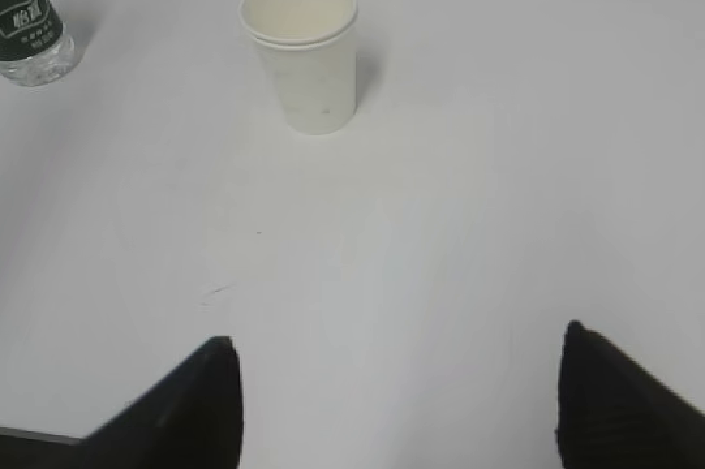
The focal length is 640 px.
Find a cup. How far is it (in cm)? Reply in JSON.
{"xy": [302, 48], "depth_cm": 38.4}
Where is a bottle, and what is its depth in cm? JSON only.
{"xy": [26, 25], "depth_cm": 46.1}
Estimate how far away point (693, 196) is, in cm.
41.4
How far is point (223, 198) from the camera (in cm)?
42.8
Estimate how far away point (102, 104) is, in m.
0.485
